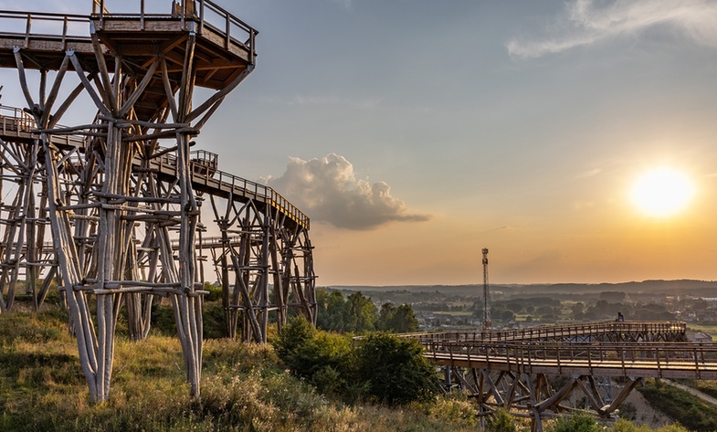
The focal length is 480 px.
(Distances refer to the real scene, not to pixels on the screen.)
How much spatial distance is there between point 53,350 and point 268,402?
8593mm

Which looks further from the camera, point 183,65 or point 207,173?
point 207,173

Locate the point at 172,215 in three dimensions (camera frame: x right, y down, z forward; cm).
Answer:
(-563, -2, 1461)

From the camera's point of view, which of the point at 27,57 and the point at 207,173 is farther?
the point at 207,173

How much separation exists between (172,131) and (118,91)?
197 centimetres

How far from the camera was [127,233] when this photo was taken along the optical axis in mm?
17660

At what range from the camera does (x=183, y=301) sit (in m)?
14.1

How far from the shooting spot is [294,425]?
1269cm

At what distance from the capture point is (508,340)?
3691 centimetres

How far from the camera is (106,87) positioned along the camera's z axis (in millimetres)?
14601

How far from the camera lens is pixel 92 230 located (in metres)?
31.9

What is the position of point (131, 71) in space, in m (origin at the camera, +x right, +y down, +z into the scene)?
(-7.57, -4.80, 16.15)

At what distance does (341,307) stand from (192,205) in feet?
191

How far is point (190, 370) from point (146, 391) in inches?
53.5

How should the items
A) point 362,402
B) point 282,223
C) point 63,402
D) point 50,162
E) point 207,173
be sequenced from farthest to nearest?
point 282,223 → point 207,173 → point 362,402 → point 50,162 → point 63,402

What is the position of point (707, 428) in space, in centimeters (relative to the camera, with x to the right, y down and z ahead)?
(2489, 1519, 3425)

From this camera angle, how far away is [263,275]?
95.1 ft

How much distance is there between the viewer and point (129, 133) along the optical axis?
51.1 feet

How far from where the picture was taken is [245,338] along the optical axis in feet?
99.2

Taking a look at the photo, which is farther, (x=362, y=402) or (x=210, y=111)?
(x=362, y=402)

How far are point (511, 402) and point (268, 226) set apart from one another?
17055mm

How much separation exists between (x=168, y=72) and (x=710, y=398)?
47.6m

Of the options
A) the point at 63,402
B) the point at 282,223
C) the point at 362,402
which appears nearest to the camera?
the point at 63,402
